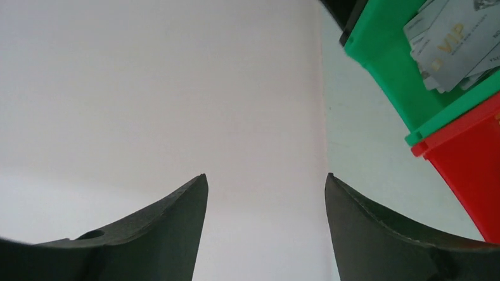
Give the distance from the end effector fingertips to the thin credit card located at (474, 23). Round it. Around 22 centimeters
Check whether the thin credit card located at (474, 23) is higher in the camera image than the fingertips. Yes
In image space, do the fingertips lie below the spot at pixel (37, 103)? Yes
